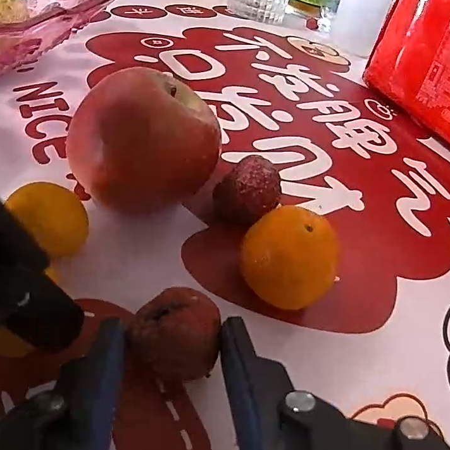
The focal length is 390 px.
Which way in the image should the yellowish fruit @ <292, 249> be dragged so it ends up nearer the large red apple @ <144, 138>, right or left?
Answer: left
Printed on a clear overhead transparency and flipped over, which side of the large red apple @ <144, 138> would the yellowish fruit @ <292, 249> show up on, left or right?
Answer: left
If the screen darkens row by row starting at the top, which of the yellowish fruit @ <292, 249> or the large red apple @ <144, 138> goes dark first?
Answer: the large red apple
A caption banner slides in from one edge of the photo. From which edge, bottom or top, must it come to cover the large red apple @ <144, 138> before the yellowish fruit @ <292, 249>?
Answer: top
